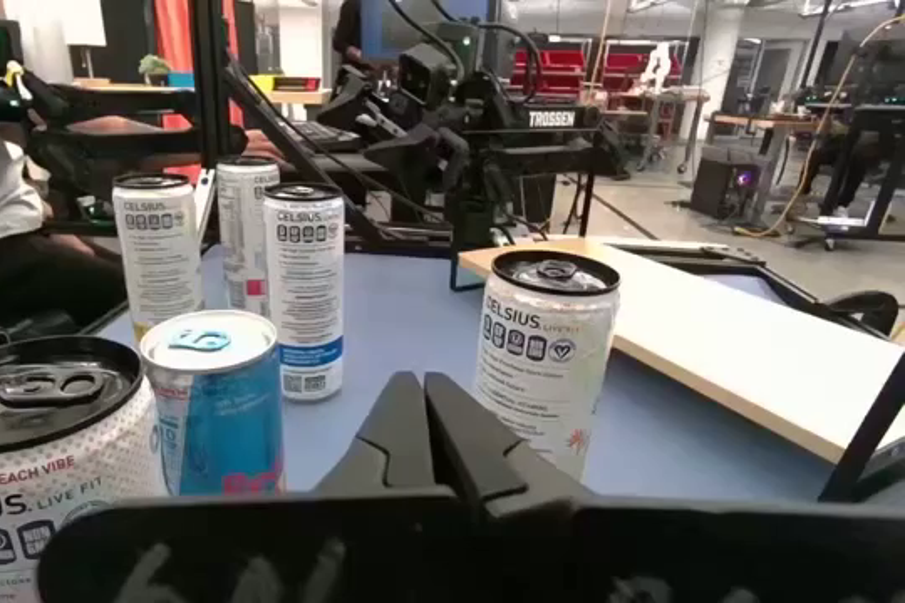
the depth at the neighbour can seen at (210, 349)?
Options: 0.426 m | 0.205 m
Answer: 0.205 m
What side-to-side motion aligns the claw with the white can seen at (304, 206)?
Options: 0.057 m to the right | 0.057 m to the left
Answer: 0.057 m to the left
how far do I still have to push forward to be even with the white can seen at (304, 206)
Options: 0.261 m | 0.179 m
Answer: 0.261 m
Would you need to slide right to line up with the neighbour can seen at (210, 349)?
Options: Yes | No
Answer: No
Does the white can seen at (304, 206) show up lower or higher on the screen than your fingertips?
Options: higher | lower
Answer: higher
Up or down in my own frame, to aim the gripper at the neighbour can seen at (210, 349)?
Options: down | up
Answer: down
